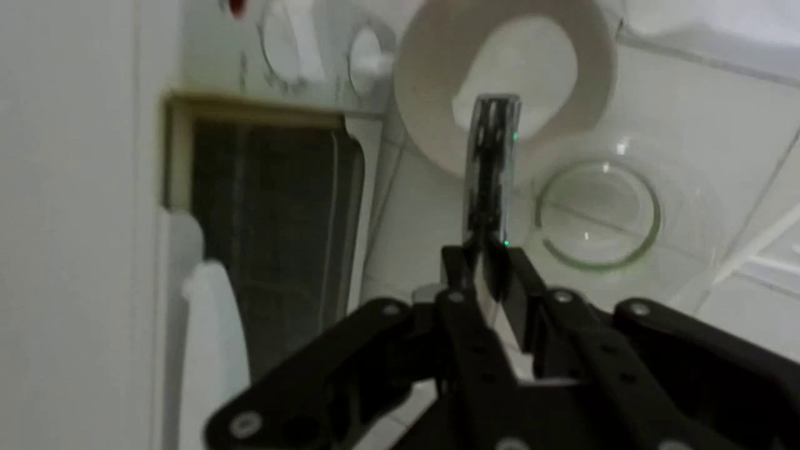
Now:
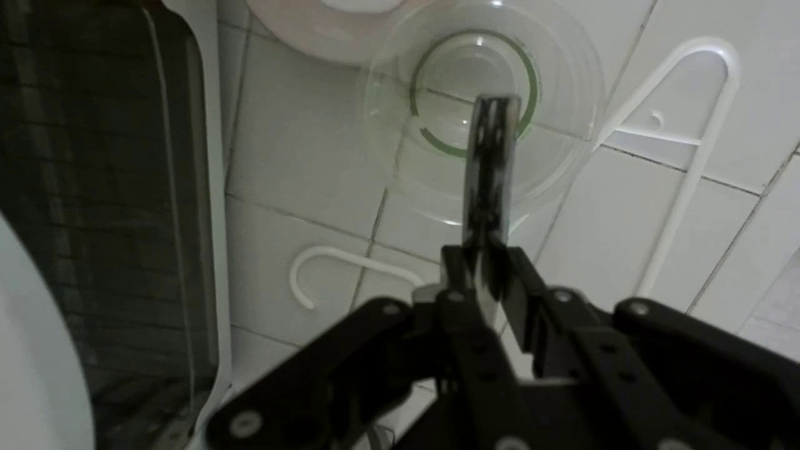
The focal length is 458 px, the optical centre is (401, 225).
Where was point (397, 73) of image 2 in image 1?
[529, 192]
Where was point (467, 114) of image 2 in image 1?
[589, 230]
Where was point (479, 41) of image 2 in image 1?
[605, 167]
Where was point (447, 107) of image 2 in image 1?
[570, 223]
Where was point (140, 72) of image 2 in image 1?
[319, 176]
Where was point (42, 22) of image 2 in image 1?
[259, 137]
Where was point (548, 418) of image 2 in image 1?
on the gripper
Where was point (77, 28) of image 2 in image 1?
[281, 142]
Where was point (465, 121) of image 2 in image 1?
[586, 236]
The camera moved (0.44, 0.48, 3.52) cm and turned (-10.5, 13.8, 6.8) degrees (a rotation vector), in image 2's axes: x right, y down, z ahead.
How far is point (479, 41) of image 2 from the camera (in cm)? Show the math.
In image 1: (605, 167)
Lens distortion: small
Without the rotation = (605, 167) rotated by (10.5, -13.8, -6.8) degrees = (477, 69)
Shift in y = 69 - 41 = 28 px
Pixels from centre = 69 - 225 = -156 px
Depth = (focal length * move down - pixels from centre * move ahead) / shift = (458 * 0.48 - (-156) * 3.52) / 28 = (219.84 - (-549.12)) / 28 = 768.96 / 28 = 27.5 cm
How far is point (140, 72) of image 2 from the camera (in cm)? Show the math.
In image 1: (319, 176)
Lens distortion: small
Without the rotation = (319, 176) rotated by (10.5, -13.8, -6.8) degrees = (180, 99)
Shift in x = 180 - 140 = 40 px
Pixels from centre = 180 - 401 = -221 px
Depth = (focal length * move right - pixels from centre * move ahead) / shift = (458 * 0.44 - (-221) * 3.52) / 40 = (201.52 - (-777.92)) / 40 = 979.44 / 40 = 24.5 cm
